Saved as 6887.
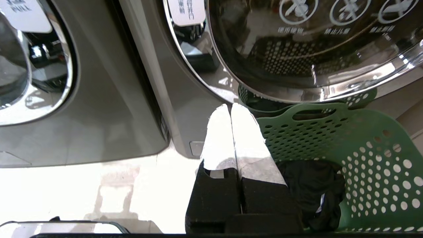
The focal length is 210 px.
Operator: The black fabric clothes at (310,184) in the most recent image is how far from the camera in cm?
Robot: 63.1
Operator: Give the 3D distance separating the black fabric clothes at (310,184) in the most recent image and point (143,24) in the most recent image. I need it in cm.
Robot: 60.5
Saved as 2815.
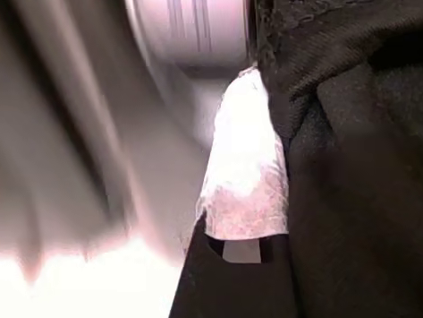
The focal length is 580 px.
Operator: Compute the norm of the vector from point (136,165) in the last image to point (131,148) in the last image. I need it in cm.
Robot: 3.4
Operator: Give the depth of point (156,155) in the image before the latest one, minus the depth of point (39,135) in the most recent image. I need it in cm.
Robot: 26.3
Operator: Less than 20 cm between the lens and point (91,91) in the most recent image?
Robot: No
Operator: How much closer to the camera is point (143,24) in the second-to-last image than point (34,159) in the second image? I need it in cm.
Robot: 23.3
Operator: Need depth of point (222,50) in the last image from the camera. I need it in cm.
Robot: 31.0
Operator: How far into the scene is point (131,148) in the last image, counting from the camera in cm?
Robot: 45.2
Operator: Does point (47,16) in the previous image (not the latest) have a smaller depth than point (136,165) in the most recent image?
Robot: Yes
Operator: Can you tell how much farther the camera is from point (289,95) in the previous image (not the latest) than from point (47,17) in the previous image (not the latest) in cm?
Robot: 13.0
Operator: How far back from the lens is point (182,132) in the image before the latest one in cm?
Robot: 59.5
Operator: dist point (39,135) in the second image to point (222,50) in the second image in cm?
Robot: 26.0
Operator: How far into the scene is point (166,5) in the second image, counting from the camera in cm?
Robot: 28.1
